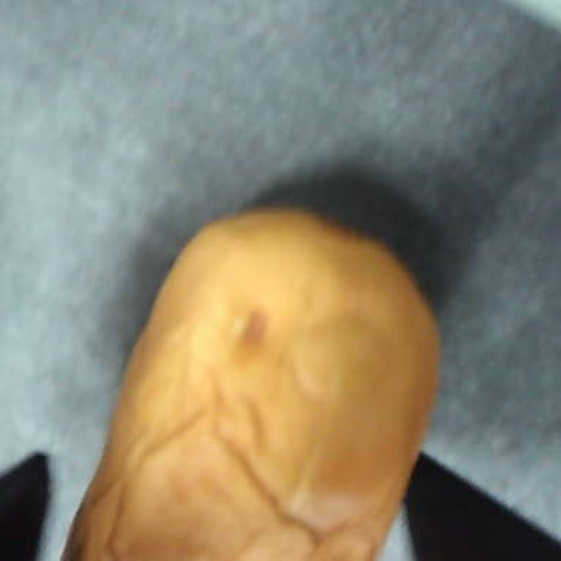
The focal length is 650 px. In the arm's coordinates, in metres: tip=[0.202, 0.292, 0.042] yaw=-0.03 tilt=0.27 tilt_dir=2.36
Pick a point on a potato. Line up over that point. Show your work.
Potato: pixel (255, 477)
Going straight down, the gripper lands at: (228, 471)
Offset right in the image ≈ 0.009 m
Offset up in the image ≈ 0.011 m
Image right, in the arm's axes = (cos(yaw), sin(yaw)) = (cos(-0.03), sin(-0.03)) = (1.000, -0.030)
Image up, in the arm's axes = (-sin(yaw), cos(yaw)) = (0.030, 1.000)
Move = offset right * image right + offset up * image up = 0.009 * (1.000, -0.030) + 0.011 * (0.030, 1.000) = (0.009, 0.011) m
Goal = tip + move = (0.202, 0.292) + (0.009, 0.011) = (0.211, 0.303) m
Length of the move = sqrt(0.009^2 + 0.011^2) = 0.014 m
Already lined up (within 0.02 m)? 0.014 < 0.02, so yes
